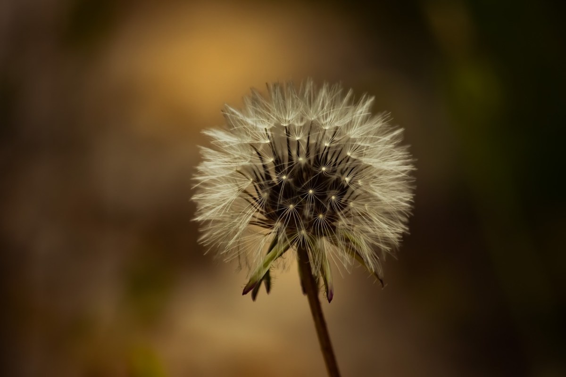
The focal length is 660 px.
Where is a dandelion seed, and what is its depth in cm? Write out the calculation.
Position in the image: (303, 183)
Edge pixels: (198, 190), (410, 176)
Span in the image = sqrt((410 - 198)^2 + (190 - 176)^2) = 212 px
True span ≈ 3.9 cm
Distance from the camera = focal length * true span / span in the image = 660 * 3.9 / 212 = 12.1 cm
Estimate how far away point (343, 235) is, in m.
0.115
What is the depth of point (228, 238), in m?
0.120
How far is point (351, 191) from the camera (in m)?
0.120
